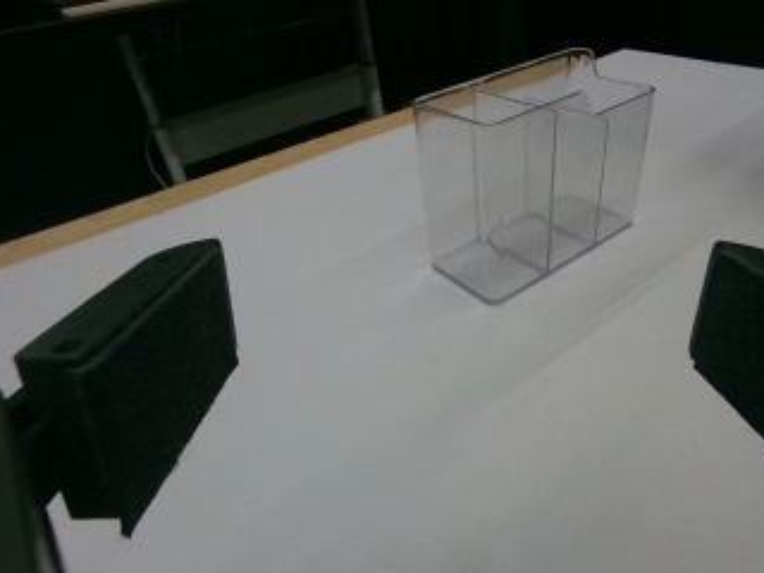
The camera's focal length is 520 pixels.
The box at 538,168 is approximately 13.3 cm in width.
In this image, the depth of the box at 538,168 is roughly 25.6 cm.
